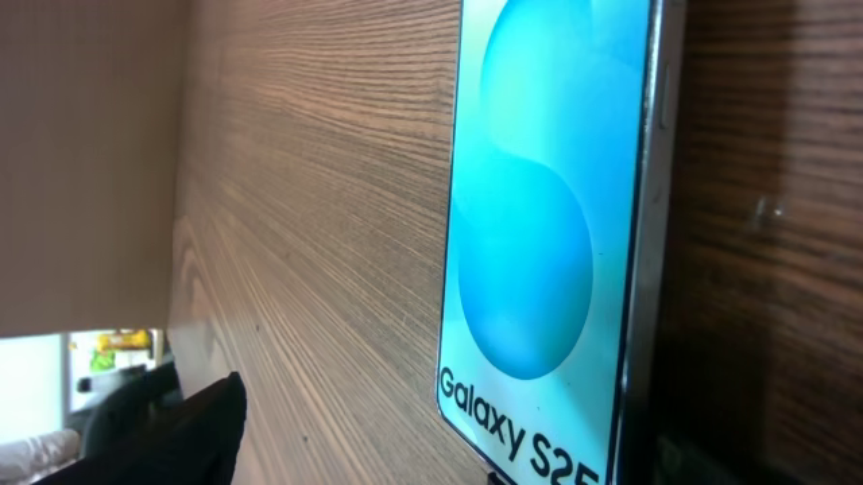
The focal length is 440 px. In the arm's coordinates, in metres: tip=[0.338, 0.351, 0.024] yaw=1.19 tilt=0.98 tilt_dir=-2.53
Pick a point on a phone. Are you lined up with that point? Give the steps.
Phone: pixel (571, 61)
Where the gripper would land, going straight down: (476, 389)
Offset right in the image ≈ 0.030 m
Offset up in the image ≈ 0.068 m
Image right, in the arm's axes = (cos(yaw), sin(yaw)) = (cos(1.19), sin(1.19)) = (0.372, 0.928)
Image up, in the arm's axes = (-sin(yaw), cos(yaw)) = (-0.928, 0.372)
Move = offset right × image right + offset up × image up = 0.030 × (0.372, 0.928) + 0.068 × (-0.928, 0.372) = (-0.052, 0.053) m
Target = tip + move = (0.338, 0.351) + (-0.052, 0.053) = (0.286, 0.404) m
Distance to move = √((-0.052)² + 0.053²) = 0.074 m
Lined up (within 0.02 m)? 0.074 ≥ 0.02, so no
